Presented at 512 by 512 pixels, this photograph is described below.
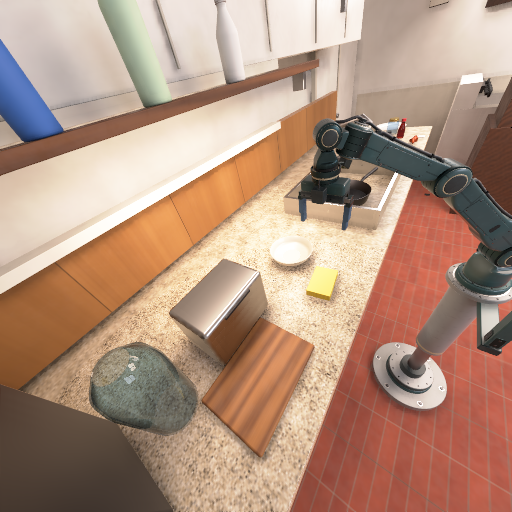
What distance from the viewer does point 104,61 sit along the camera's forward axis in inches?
22.12

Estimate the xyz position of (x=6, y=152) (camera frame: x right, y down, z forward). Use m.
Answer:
(-0.416, -0.172, 0.349)

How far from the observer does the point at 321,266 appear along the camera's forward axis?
936 mm

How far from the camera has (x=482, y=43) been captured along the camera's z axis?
7.320 ft

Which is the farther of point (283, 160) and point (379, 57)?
point (379, 57)

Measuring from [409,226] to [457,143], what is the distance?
113.6cm

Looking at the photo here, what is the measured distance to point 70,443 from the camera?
0.40 m

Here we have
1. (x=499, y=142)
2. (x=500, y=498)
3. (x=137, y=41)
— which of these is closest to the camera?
(x=137, y=41)

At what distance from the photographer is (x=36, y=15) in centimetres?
45.5

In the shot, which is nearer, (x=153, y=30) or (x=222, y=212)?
(x=153, y=30)

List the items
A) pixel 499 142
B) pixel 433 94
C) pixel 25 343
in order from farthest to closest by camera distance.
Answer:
pixel 433 94 → pixel 499 142 → pixel 25 343

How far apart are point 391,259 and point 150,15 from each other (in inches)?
89.84

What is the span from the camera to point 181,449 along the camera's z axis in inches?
21.82

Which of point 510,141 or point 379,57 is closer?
point 510,141

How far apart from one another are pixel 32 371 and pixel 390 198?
1.82 meters

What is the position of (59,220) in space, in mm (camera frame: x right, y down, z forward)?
(-801, -145, 853)

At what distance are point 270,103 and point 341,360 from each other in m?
1.88

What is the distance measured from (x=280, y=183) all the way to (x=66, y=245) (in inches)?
54.52

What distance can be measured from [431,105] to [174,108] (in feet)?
11.98

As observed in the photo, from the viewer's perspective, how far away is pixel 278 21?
3.371 feet

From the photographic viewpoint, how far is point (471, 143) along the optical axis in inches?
91.98

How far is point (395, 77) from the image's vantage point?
9.019ft

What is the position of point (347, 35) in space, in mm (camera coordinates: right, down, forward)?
(725, -1747, 1658)
